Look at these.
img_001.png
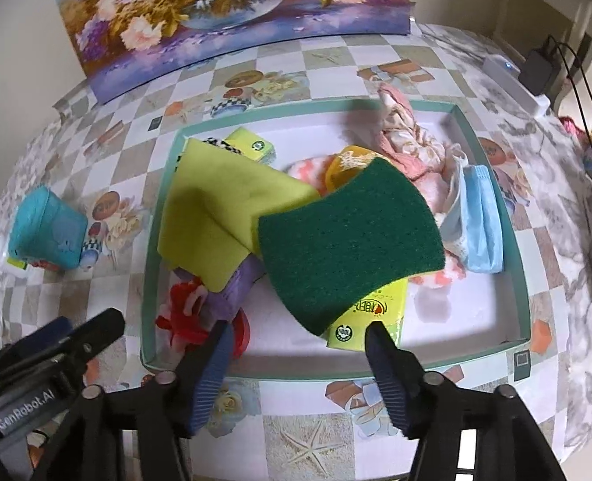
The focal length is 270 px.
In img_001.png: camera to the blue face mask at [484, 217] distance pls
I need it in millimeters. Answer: Around 170mm
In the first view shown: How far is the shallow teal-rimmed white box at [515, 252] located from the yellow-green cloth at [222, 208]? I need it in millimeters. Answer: Around 220mm
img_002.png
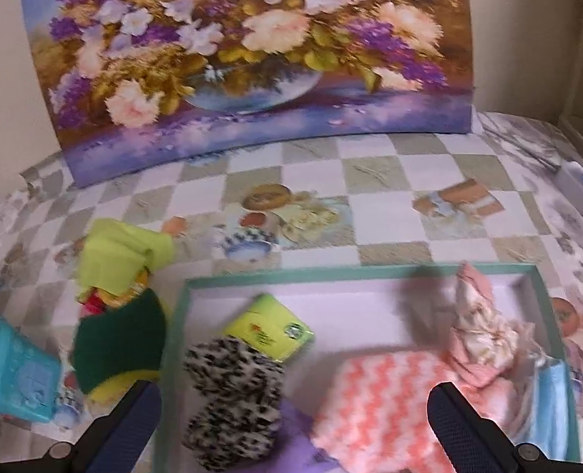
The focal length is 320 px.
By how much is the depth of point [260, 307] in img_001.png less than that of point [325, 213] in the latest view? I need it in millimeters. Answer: 112mm
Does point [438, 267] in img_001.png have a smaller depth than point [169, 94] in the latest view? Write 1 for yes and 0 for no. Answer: 1
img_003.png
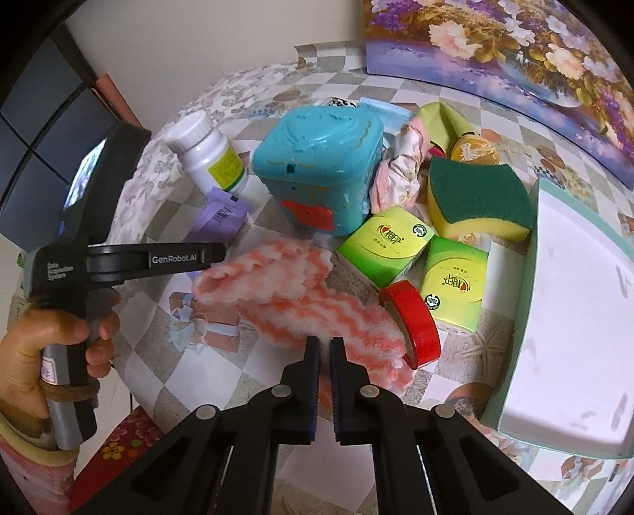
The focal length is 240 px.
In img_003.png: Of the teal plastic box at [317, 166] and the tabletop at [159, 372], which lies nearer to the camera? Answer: The teal plastic box
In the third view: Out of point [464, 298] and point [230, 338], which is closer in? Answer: Point [464, 298]
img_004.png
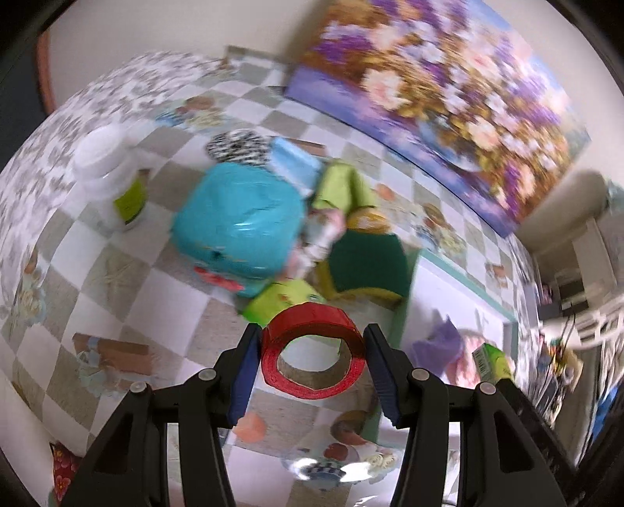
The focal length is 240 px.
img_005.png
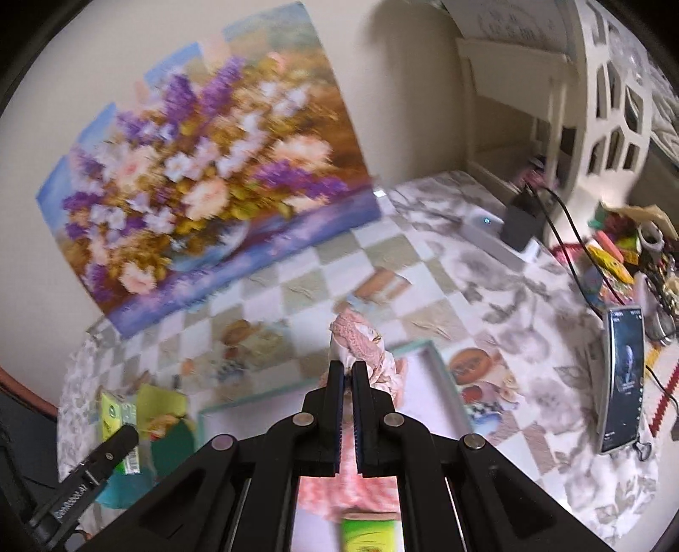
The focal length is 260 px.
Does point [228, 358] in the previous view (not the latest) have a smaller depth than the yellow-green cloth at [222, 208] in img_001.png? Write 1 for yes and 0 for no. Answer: 1
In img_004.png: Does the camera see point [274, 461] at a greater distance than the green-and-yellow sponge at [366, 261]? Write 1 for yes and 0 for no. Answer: 0
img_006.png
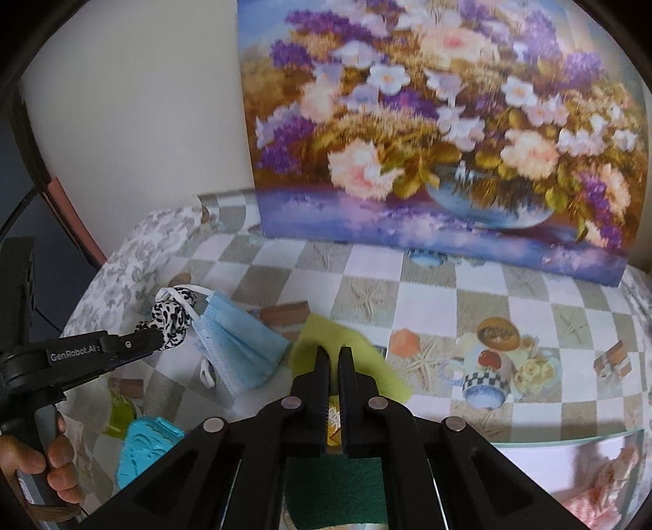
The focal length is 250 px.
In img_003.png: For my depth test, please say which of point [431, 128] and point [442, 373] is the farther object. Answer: Point [431, 128]
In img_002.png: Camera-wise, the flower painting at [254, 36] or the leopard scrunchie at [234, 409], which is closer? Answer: The leopard scrunchie
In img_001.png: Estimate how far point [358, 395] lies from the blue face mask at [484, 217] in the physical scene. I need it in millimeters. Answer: Around 164mm
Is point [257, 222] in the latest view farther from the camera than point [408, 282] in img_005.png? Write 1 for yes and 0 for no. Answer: 1
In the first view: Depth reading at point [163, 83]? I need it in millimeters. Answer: Around 361mm
